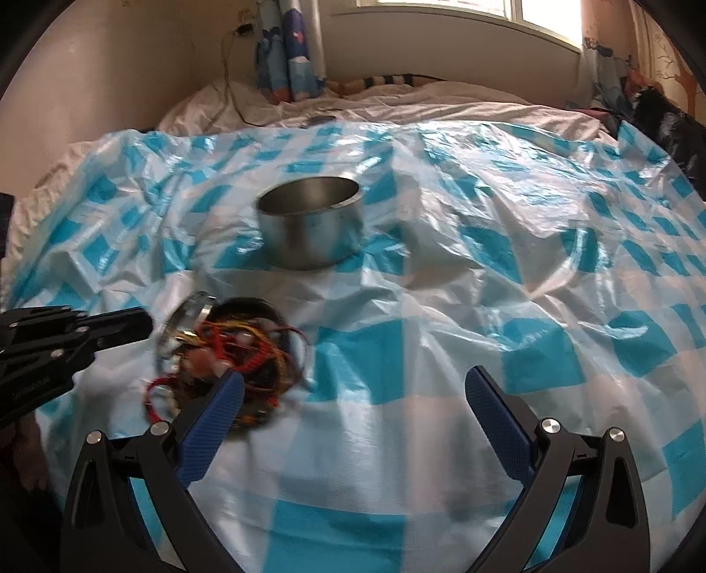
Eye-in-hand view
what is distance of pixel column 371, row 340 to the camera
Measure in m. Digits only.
0.162
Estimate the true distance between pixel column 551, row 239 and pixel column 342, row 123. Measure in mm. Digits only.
569
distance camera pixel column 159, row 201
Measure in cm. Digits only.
32.9
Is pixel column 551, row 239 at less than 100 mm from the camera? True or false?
False
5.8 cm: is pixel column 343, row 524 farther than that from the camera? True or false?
True
